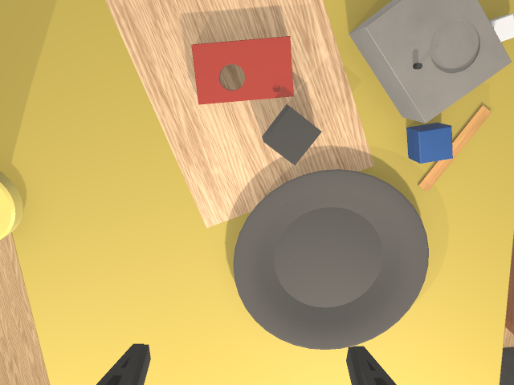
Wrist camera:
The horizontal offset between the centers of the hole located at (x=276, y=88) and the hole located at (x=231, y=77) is 4.9 cm.
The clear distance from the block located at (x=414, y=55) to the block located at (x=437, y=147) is 1.3 cm.
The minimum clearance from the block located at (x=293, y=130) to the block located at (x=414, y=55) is 8.7 cm.
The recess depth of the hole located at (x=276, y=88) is 0.4 cm.
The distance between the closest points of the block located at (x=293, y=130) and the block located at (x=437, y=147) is 10.6 cm.
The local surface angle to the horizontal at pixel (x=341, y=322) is 21°.
